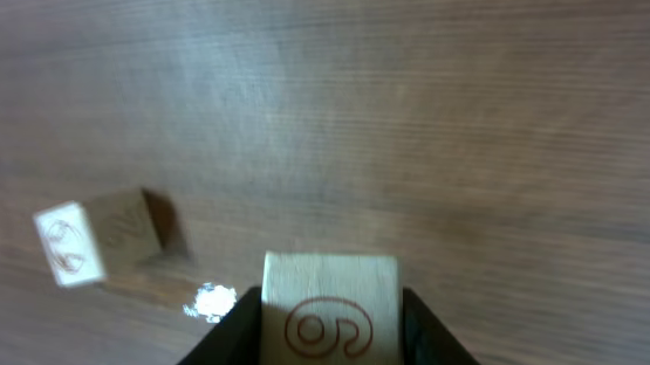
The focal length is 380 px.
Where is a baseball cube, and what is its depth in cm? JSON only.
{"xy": [97, 235], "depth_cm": 14.5}
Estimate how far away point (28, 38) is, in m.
0.181
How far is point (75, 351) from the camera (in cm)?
20.4
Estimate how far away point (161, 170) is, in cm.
16.4
